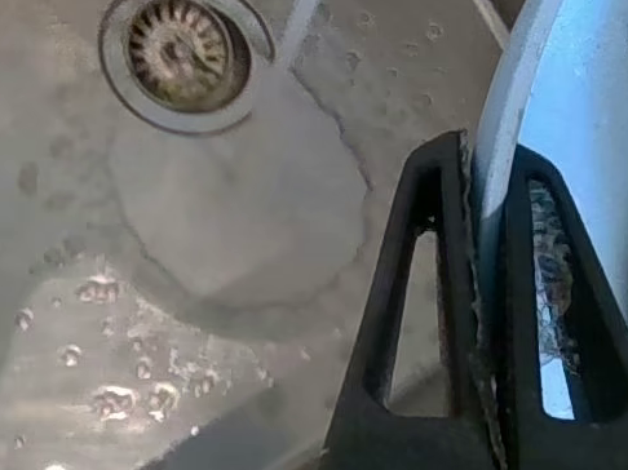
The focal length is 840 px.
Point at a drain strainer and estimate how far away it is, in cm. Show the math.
Pixel: (182, 31)
Endpoints: (102, 21), (249, 80)
Apparent span = sqrt((249 - 102)^2 + (80 - 21)^2) = 158 px
True span: about 9.9 cm
Distance from the camera = focal length * true span / apparent span = 840 * 9.9 / 158 = 52.6 cm
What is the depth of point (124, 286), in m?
0.494
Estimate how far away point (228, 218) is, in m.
0.532
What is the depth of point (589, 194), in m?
0.158
